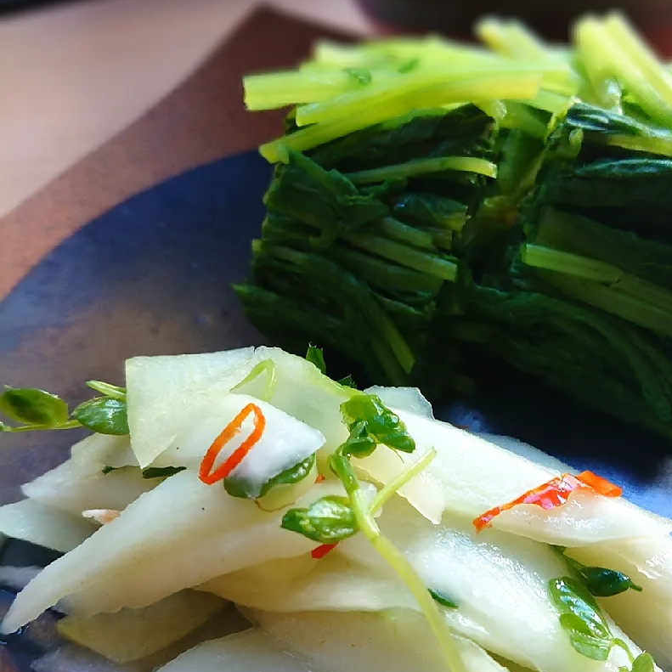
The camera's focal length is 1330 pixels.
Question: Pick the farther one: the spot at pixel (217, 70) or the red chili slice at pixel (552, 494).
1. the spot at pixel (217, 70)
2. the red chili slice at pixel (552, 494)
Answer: 1. the spot at pixel (217, 70)

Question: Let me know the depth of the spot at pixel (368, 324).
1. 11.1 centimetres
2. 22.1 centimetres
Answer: 2. 22.1 centimetres

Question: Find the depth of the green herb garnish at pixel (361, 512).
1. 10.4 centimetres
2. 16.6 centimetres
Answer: 2. 16.6 centimetres

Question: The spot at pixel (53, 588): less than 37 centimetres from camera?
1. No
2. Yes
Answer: 2. Yes

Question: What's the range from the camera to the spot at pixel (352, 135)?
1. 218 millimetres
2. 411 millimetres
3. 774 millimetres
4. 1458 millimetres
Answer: 1. 218 millimetres

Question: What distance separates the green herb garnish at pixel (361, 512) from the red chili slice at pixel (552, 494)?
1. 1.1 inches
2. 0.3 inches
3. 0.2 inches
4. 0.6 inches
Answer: 1. 1.1 inches

